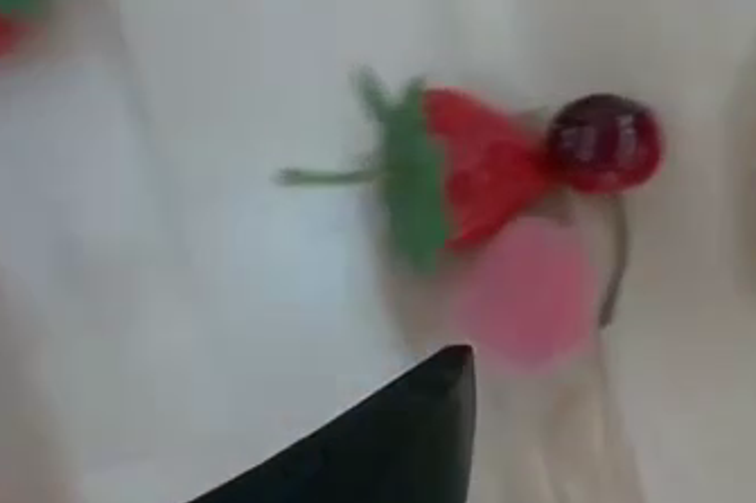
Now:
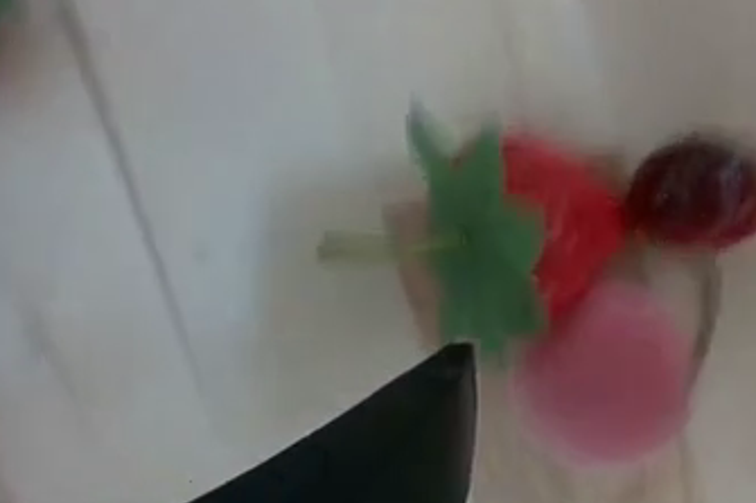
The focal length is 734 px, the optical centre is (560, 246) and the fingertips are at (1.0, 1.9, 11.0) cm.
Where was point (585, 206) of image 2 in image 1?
[501, 150]
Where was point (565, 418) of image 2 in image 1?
[487, 333]
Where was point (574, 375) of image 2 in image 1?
[496, 295]
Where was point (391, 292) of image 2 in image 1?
[346, 221]
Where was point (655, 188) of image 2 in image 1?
[565, 138]
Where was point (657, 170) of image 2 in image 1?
[567, 122]
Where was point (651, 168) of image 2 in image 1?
[561, 120]
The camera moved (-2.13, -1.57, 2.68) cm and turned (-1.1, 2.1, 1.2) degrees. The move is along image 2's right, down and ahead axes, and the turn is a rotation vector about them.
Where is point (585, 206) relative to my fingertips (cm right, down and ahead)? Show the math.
Match in image 1: (501, 150)
Lens distortion: small
Without the rotation = (501, 150) rotated by (1.1, -2.1, -1.2) degrees = (471, 137)
Parallax in x = 471 - 585 = -114 px
Pixels from centre = 471 - 560 = -89 px
Depth = (focal length · move right - pixels from centre · move ahead) / parallax = (734 · (-2.13) - (-89) · 2.68) / (-114) = (-1563.42 - (-238.52)) / (-114) = -1324.9 / (-114) = 11.6 cm
Right of the camera = (x - centre x) · depth / focal length = (585 - 560) · 11.6 / 734 = 0.4 cm
Down from the camera = (y - centre y) · depth / focal length = (206 - 246) · 11.6 / 734 = -0.6 cm
From the fingertips = (right, down, depth) - fingertips = (0.4, -0.6, 11.6) - (1.0, 1.9, 11.0) = (-0.6, -2.5, 0.6) cm
Between the fingers? no
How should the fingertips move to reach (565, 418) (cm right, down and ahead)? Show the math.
Match in image 1: (487, 333)
Lens distortion: small
Without the rotation = (487, 333) rotated by (1.1, -2.1, -1.2) degrees = (462, 321)
Parallax in x = 462 - 565 = -103 px
Pixels from centre = 462 - 560 = -98 px
Depth = (focal length · move right - pixels from centre · move ahead) / parallax = (734 · (-2.13) - (-98) · 2.68) / (-103) = (-1563.42 - (-262.64)) / (-103) = -1300.78 / (-103) = 12.6 cm
Right of the camera = (x - centre x) · depth / focal length = (565 - 560) · 12.6 / 734 = 0.1 cm
Down from the camera = (y - centre y) · depth / focal length = (418 - 246) · 12.6 / 734 = 3.0 cm
From the fingertips = (right, down, depth) - fingertips = (0.1, 3.0, 12.6) - (1.0, 1.9, 11.0) = (-0.9, 1.1, 1.6) cm
Between the fingers? maybe
